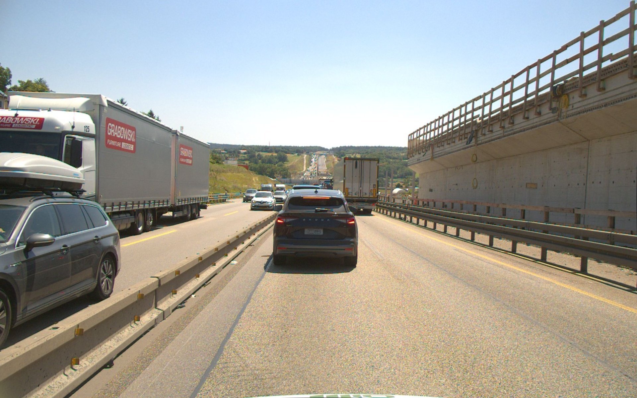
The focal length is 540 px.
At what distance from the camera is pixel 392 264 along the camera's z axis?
38.9 ft

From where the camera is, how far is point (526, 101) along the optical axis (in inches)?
842

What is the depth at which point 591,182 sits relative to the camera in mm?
18559

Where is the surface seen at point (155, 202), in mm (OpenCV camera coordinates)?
(-6404, 247, 20417)

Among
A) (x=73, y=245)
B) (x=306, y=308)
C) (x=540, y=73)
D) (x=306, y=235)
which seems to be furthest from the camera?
(x=540, y=73)

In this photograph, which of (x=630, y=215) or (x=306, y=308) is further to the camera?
(x=630, y=215)

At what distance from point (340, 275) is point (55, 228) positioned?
5078 millimetres

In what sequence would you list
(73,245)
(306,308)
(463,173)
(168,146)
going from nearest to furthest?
(73,245) → (306,308) → (168,146) → (463,173)

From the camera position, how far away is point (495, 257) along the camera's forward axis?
13.5 m

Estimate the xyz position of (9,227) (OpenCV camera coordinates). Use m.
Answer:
(-4.25, 0.41, 7.26)

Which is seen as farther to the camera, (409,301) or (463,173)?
(463,173)

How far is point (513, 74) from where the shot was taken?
23.0m

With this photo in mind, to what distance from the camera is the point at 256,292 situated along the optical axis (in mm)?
8273

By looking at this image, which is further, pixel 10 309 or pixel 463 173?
pixel 463 173

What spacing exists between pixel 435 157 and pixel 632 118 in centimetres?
2219

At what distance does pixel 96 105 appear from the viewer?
15319 mm

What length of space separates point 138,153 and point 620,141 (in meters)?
15.8

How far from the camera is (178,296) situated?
285 inches

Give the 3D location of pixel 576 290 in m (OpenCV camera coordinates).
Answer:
(4.24, 1.50, 8.97)

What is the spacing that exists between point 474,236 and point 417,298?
13632mm

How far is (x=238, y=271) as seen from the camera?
10.6 metres

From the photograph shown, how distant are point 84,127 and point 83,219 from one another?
773 cm

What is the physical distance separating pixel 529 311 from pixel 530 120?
15.6 metres
